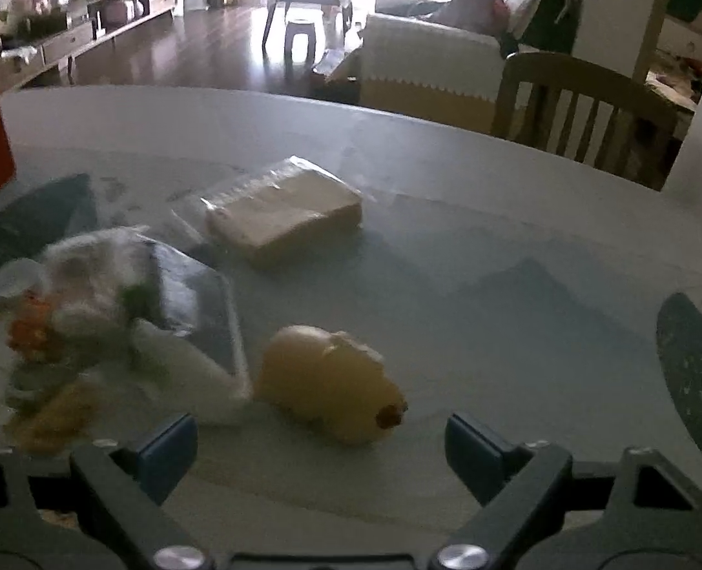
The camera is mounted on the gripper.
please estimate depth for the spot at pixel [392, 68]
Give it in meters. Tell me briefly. Estimated at 1.73m.
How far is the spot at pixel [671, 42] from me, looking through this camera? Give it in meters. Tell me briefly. Roughly 3.45m.
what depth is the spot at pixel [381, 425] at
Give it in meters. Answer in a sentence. The camera is 0.23m from the spot at pixel [381, 425].
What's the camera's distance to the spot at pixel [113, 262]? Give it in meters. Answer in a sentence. I'd estimate 0.27m.
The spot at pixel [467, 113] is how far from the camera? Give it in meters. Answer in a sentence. Its depth is about 1.79m.
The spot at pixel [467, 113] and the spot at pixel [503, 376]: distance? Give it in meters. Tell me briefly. Just about 1.71m.
